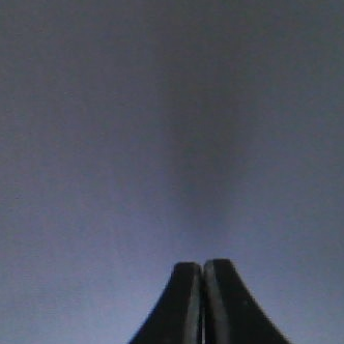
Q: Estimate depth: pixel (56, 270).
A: 13.5 cm
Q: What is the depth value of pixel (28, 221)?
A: 12.8 cm
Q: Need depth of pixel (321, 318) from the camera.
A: 15.0 cm
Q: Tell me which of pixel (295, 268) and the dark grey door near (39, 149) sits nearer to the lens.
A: The dark grey door near (39, 149)
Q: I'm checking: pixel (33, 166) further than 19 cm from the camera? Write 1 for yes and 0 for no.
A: 0
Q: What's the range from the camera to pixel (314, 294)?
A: 14.6 cm
